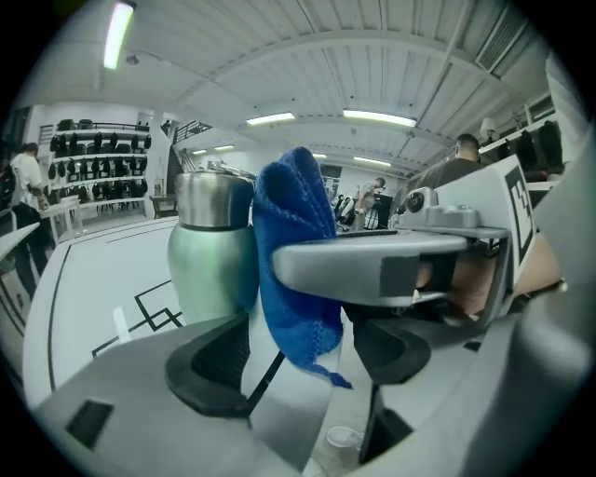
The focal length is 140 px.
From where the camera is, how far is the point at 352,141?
3357mm

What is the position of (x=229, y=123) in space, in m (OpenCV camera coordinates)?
(-2.001, -3.344, 3.075)

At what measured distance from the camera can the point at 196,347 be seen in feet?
0.213

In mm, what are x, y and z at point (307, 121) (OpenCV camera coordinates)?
(184, -2705, 2632)

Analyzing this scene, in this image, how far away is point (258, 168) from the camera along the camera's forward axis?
4378mm

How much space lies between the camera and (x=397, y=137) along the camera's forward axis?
2.434m

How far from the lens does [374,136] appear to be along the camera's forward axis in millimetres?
2764

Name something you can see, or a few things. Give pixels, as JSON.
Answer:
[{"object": "green drink container", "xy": [210, 256]}]

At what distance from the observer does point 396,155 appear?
332.9 centimetres

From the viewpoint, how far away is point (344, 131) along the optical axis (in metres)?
2.940

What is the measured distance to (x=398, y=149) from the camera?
2.971m

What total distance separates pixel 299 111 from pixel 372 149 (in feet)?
8.028
